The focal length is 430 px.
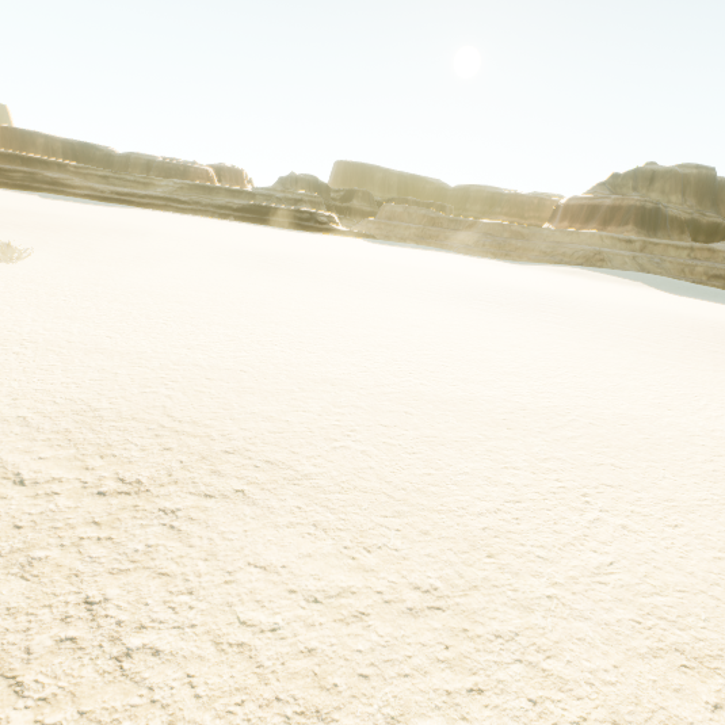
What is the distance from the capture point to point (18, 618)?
143 inches

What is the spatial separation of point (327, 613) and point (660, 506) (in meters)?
5.15

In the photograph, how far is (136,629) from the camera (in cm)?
361

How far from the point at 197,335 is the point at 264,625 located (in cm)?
913

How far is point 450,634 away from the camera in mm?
3782

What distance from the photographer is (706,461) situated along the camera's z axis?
767 cm

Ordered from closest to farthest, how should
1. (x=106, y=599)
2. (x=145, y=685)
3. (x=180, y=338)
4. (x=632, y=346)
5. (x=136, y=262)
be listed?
(x=145, y=685), (x=106, y=599), (x=180, y=338), (x=632, y=346), (x=136, y=262)

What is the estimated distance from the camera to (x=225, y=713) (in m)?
3.07

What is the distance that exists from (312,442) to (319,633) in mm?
3312

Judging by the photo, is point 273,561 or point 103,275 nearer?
point 273,561

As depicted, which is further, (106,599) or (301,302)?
(301,302)

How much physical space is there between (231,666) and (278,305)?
46.6 ft

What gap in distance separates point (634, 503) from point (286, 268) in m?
25.3

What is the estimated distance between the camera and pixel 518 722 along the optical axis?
3.13 m

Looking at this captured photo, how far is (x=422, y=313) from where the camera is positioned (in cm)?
1884

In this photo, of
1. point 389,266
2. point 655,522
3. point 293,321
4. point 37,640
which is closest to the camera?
point 37,640

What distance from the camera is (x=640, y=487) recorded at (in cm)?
654

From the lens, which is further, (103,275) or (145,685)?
(103,275)

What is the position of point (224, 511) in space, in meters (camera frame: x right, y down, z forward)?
(-1.55, 1.69, 5.07)

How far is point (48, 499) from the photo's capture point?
16.4ft

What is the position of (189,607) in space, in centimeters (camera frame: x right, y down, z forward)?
(-147, 210, 384)

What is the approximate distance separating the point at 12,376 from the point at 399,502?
7.14 metres

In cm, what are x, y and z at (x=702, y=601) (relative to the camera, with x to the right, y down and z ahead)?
(362, 253, 440)
